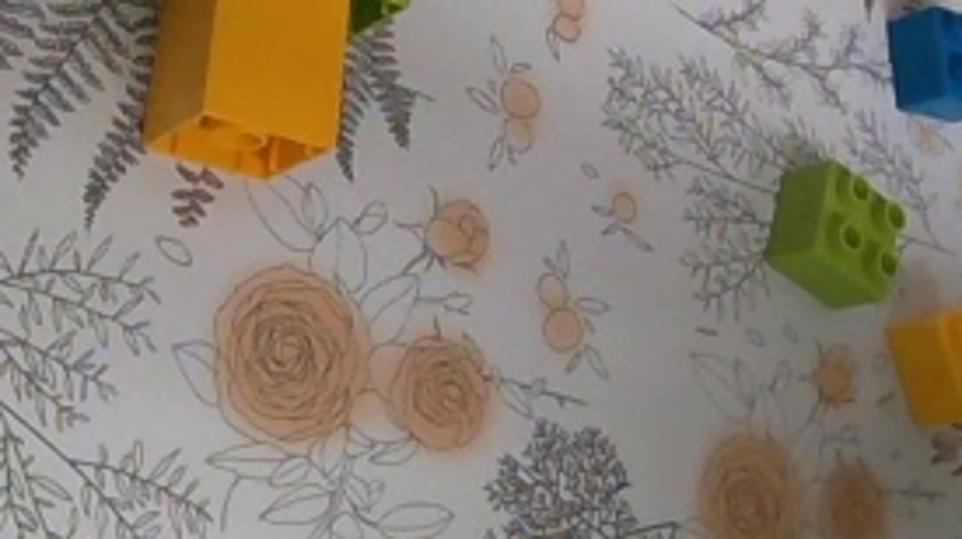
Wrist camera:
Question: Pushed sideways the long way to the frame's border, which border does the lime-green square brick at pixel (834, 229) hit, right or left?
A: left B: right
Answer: A

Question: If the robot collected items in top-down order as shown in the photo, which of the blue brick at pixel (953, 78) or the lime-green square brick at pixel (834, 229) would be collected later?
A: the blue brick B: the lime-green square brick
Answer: B

